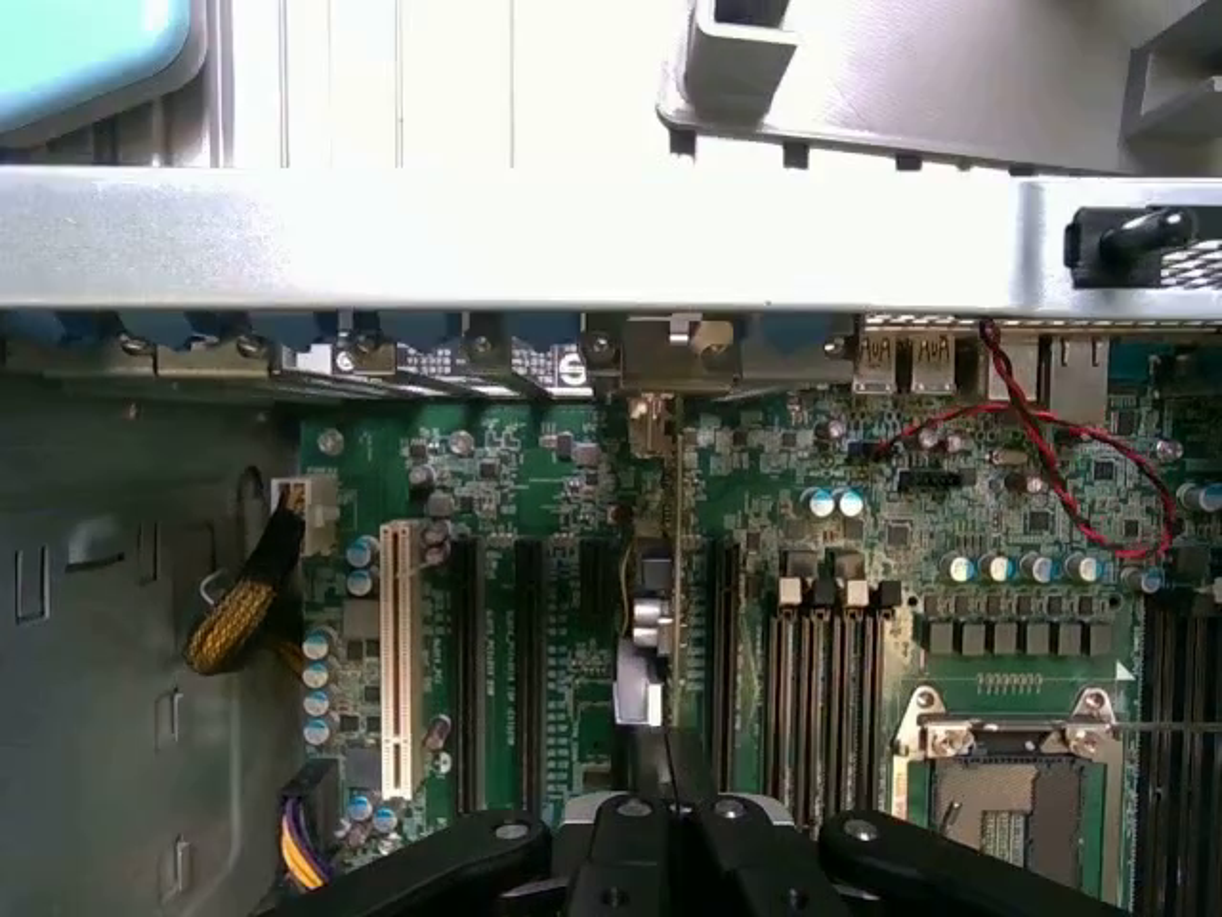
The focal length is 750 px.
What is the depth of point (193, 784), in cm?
19.6
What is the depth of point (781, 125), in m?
0.254
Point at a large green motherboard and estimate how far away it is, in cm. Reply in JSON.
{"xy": [930, 545], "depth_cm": 24.3}
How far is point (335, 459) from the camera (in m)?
0.242
